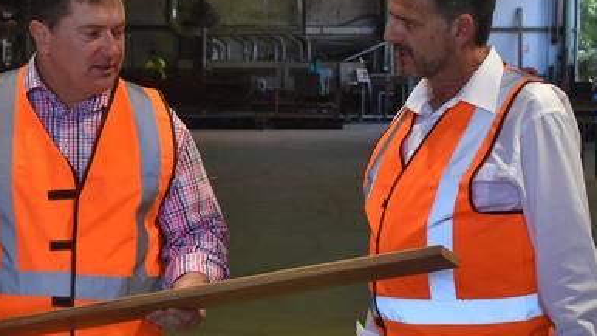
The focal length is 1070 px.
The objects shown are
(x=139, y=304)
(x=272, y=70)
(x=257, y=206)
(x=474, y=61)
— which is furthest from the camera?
(x=272, y=70)

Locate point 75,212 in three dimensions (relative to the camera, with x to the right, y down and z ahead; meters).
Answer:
(-0.52, 0.11, 2.49)

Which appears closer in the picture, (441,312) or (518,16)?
(441,312)

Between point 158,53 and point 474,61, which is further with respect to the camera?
point 158,53

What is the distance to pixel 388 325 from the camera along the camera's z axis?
2.61 m

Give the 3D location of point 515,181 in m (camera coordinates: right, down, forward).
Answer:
(0.48, 0.03, 2.42)

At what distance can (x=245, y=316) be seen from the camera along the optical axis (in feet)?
25.1

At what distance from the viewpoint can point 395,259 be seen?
2016mm

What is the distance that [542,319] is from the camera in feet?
8.17

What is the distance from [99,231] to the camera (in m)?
2.49

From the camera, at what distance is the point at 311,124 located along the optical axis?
29.1 meters

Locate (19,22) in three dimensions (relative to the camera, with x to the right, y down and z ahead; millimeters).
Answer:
(-7135, -3718, 27016)

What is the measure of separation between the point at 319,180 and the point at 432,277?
538 inches

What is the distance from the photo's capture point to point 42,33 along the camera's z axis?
2.58m

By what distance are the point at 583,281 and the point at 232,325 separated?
16.9 feet

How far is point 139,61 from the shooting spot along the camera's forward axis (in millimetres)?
36194

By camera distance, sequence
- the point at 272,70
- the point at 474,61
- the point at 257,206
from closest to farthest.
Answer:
the point at 474,61 < the point at 257,206 < the point at 272,70

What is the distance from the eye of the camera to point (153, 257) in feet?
8.57

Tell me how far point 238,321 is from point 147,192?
16.5 ft

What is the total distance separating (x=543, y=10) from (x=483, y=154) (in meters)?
36.0

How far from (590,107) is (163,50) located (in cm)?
1839

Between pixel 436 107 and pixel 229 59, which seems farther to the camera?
pixel 229 59

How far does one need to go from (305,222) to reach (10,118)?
9.56 meters
